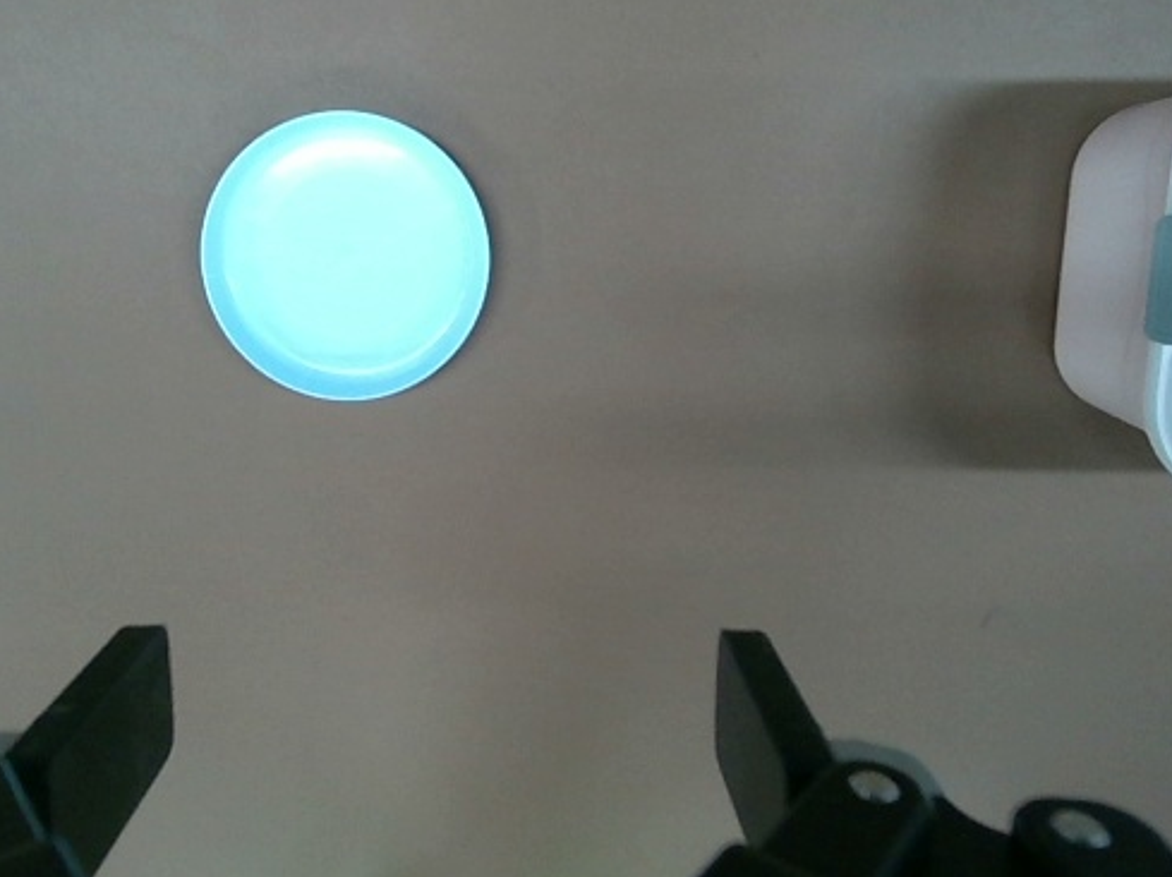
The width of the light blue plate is 7.3 in.
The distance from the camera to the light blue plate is 23.9 in.
